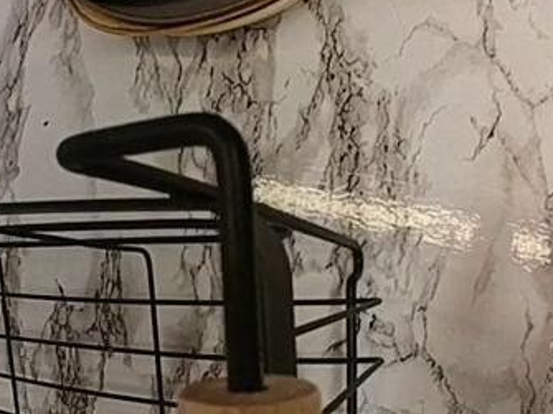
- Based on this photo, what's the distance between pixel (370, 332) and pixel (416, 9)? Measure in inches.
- 6.1 inches
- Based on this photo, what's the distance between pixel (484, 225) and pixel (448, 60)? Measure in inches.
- 3.1 inches
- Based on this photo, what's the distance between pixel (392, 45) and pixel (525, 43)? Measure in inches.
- 2.5 inches
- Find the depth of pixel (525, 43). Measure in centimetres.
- 23.3 centimetres
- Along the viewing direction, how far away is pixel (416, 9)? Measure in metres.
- 0.253 metres
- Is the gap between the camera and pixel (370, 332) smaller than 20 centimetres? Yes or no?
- no
